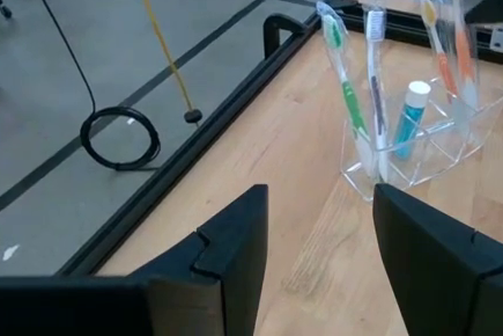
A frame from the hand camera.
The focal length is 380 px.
You're trying to reach the blue toothpaste tube at (411, 119). Move left or right? -> right
Estimate the camera's range to the orange toothbrush at (460, 29). In cm, please. Number only. -> 36.2
Relative to the gripper's current aim, how far over and up or down is the orange toothbrush at (460, 29) (cm)? -> 16.1 to the right, 2.5 up
Would a 40 cm advance of the TCP along its approach vector fall short of the blue toothpaste tube at (411, 119)? True or false? -> False
